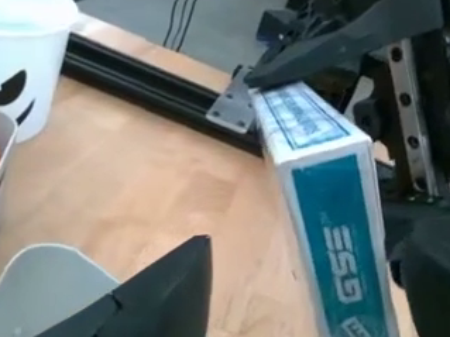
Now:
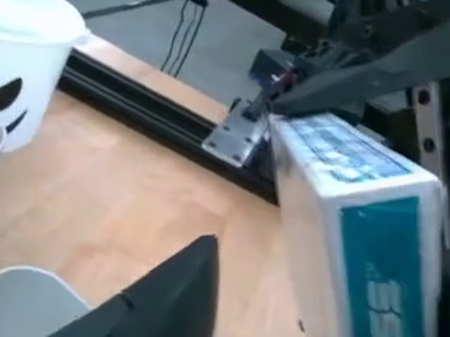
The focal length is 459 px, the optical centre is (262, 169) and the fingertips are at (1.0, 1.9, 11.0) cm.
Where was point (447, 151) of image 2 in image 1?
[423, 103]
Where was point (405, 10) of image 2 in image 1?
out of view
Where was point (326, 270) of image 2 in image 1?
[289, 222]
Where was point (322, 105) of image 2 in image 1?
[293, 75]
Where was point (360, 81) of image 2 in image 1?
[327, 49]
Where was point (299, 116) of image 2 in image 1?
[275, 87]
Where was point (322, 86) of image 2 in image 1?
[292, 58]
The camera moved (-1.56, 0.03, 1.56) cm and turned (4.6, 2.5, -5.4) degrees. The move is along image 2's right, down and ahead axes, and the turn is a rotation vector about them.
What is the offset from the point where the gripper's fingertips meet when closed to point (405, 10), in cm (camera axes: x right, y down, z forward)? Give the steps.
Same point in image 1: out of view, so can't triangulate
Estimated depth ≈ 17.0 cm
Right of the camera = (x - centre x) * depth / focal length = (405 - 262) * 17.0 / 459 = 5.3 cm
Down from the camera = (y - centre y) * depth / focal length = (10 - 169) * 17.0 / 459 = -5.9 cm
Offset = (right, down, depth) - fingertips = (5.3, -5.9, 17.0) - (1.0, 1.9, 11.0) = (4.3, -7.8, 6.0) cm
Between the fingers? no
